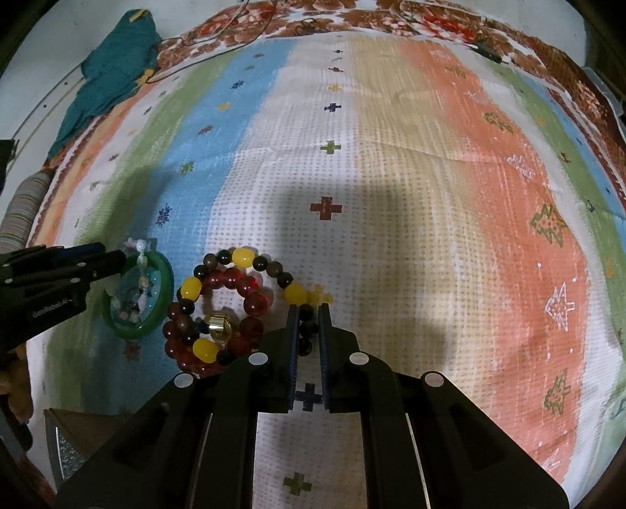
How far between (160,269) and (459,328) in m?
0.206

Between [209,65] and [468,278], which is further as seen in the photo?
[209,65]

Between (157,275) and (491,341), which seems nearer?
(491,341)

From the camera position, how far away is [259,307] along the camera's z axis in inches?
5.09

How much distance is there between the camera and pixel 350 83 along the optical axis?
0.229 metres

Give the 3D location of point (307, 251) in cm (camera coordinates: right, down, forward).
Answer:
(-0.3, -0.3, 14.7)

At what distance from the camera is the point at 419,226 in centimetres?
14.2

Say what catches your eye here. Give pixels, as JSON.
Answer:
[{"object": "dark-and-yellow bead bracelet", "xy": [243, 257]}]

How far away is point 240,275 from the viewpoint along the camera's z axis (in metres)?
0.142

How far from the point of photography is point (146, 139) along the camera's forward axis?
0.253 meters

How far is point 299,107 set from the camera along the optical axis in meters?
0.213

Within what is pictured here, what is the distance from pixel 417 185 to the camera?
154 mm

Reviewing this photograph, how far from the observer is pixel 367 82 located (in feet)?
0.750

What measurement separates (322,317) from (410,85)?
0.935ft

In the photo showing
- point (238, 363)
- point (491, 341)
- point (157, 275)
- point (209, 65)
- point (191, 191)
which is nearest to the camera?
point (238, 363)

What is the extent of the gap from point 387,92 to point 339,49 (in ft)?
0.615

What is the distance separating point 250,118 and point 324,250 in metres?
0.175

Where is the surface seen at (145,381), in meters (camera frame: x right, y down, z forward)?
(-0.122, 0.092, 0.128)
